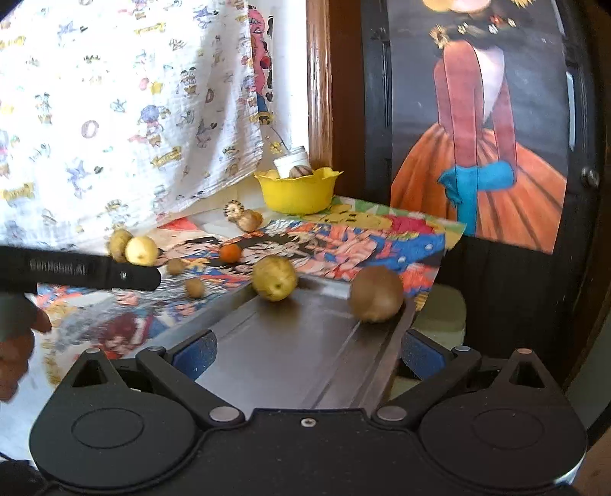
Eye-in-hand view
Question: Where along the depth axis is the spot at column 114, row 113, counting from the camera?
Answer: Approx. 36 centimeters

Question: how far the green pear seen at column 274, row 283 from the brown kiwi seen at column 376, row 293
Answer: Approx. 11 centimeters

Question: Tell me whether the brown kiwi seen at column 376, row 293 is closer to the camera than the green pear seen at column 274, row 283.
Answer: Yes

Question: What's the z-distance of the metal tray seen at column 305, row 350 from the camera?
Answer: Approx. 25 centimeters

